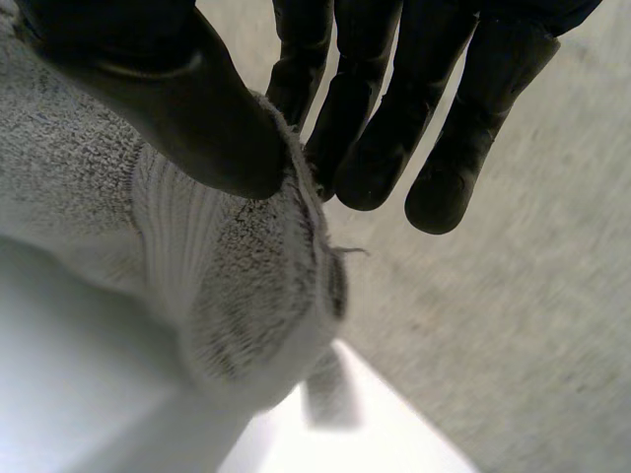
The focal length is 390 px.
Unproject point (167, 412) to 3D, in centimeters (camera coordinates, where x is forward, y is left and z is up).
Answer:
(33.7, 12.7, -15.7)

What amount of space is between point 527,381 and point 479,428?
0.11 metres

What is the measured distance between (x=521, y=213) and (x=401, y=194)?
0.18 metres

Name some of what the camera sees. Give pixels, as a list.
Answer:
- towel [238,297]

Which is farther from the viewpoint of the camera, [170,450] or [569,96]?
[569,96]

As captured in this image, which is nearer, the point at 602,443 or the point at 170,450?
the point at 170,450

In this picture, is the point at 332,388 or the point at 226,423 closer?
the point at 226,423

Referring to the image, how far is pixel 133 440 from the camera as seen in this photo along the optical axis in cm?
30.3

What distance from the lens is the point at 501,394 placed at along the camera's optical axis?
60.9 centimetres

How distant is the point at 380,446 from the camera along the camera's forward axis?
495mm

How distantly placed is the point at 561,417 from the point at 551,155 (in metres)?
0.40

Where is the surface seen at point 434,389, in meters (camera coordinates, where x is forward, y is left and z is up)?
(0.640, -0.202, -0.259)

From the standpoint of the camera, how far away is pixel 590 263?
0.56m

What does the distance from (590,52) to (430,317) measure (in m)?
0.45

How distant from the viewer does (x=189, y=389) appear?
1.212 feet

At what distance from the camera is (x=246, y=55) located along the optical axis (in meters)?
0.69

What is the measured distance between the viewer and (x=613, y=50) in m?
0.53

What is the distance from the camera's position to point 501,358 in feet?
1.99
